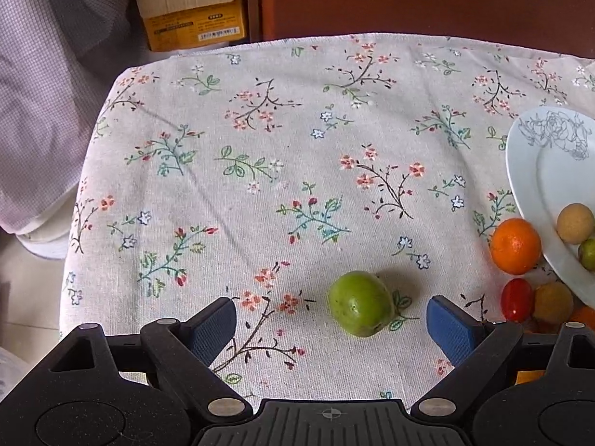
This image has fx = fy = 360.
Question: Taking the orange at 515,245 as the fixed target, in which direction, right or left, must the lone green fruit at 360,310 travel within the frame?
Answer: Right

Question: Which way across the photo must the floral cloth at 284,153 be dragged so that it reaches the white plate at 568,167? Answer right or left.
Answer: Right

Question: On the screen, to get to the white plate at 568,167, which vertical direction does the orange at 515,245 need to take?
Answer: Up

